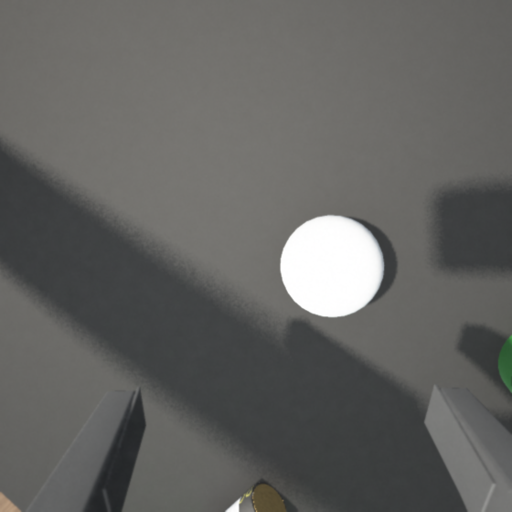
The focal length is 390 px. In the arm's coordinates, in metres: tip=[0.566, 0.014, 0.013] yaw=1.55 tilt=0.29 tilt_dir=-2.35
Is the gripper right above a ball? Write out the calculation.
Ball: pixel (332, 266)
Where the gripper would land: (306, 309)
Error right in the image ≈ 0.011 m
Error up in the image ≈ 0.022 m
Image right, in the arm's axes = (cos(yaw), sin(yaw)) = (cos(1.55), sin(1.55)) = (0.021, 1.000)
Image up, in the arm's axes = (-sin(yaw), cos(yaw)) = (-1.000, 0.021)
Move = error right × image right + error up × image up = 0.011 × (0.021, 1.000) + 0.022 × (-1.000, 0.021) = (-0.022, 0.011) m
New position = tip + move = (0.566, 0.014) + (-0.022, 0.011) = (0.544, 0.025) m
Length of the move = √((-0.022)² + 0.011²) = 0.025 m
Lined up (within 0.02 m)? 0.025 ≥ 0.02, so no
